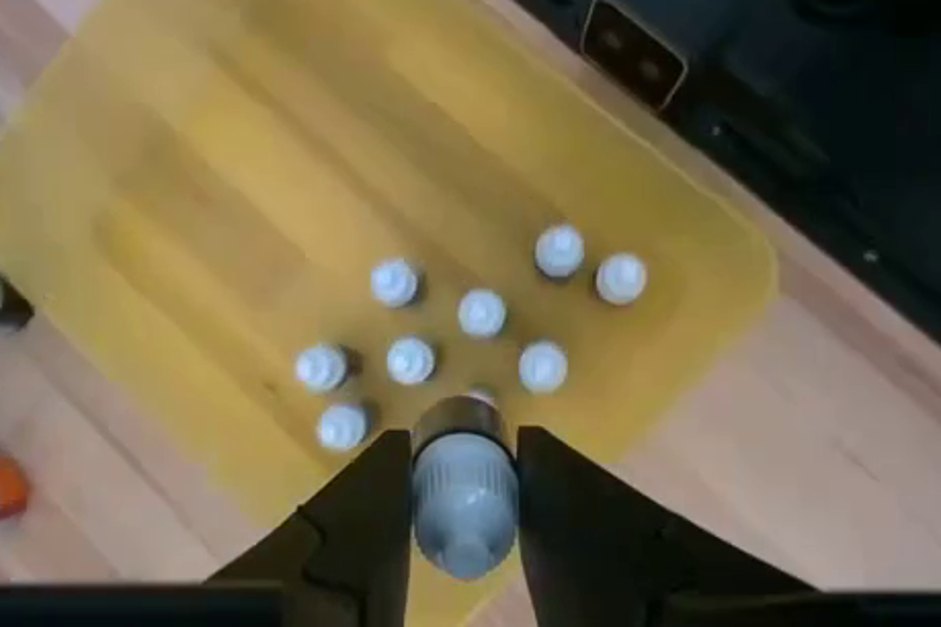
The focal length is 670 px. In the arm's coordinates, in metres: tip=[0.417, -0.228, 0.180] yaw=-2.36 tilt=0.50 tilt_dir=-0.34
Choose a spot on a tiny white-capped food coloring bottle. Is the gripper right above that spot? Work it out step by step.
Tiny white-capped food coloring bottle: pixel (464, 492)
Going straight down, the gripper lands at: (470, 461)
Offset right in the picture: about 0.001 m
Offset up in the picture: about -0.004 m
Picture right, in the arm's axes = (cos(yaw), sin(yaw)) = (cos(-2.36), sin(-2.36)) = (-0.710, -0.704)
Picture up, in the arm's axes = (-sin(yaw), cos(yaw)) = (0.704, -0.710)
Move = offset right * picture right + offset up * picture up = 0.001 * (-0.710, -0.704) + (-0.004) * (0.704, -0.710) = (-0.004, 0.002) m
Goal = tip + move = (0.417, -0.228) + (-0.004, 0.002) = (0.413, -0.226) m
Length of the move = sqrt((-0.004)^2 + 0.002^2) = 0.004 m
Lined up (within 0.02 m)? 0.004 < 0.02, so yes
